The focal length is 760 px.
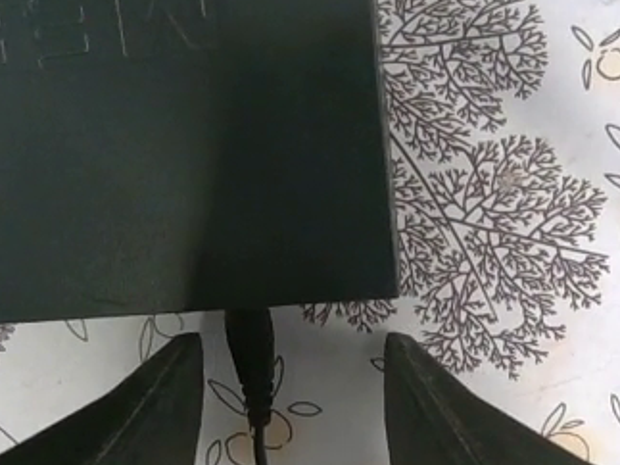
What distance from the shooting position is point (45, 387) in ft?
0.541

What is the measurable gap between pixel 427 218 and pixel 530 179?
0.067ft

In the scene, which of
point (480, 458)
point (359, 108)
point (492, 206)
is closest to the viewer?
point (480, 458)

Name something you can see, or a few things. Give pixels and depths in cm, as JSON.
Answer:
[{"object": "black plug", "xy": [248, 341], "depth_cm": 15.5}]

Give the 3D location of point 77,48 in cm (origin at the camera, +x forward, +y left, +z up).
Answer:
(12.2, 3.8, 3.0)

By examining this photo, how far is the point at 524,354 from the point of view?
0.149 m

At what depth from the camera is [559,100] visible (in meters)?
0.139

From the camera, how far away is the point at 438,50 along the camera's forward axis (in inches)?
5.51

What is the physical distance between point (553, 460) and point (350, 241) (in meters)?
0.050

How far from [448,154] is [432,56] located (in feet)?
0.060

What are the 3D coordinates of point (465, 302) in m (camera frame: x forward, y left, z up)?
(0.149, -0.031, -0.014)

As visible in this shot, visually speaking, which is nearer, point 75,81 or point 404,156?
point 75,81

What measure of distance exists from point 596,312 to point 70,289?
0.099 metres

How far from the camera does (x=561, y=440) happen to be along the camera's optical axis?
0.152 m

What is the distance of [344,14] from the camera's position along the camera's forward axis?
0.116 meters

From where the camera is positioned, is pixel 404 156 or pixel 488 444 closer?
pixel 488 444

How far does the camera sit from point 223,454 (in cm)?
16.3

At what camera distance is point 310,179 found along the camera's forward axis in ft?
0.401
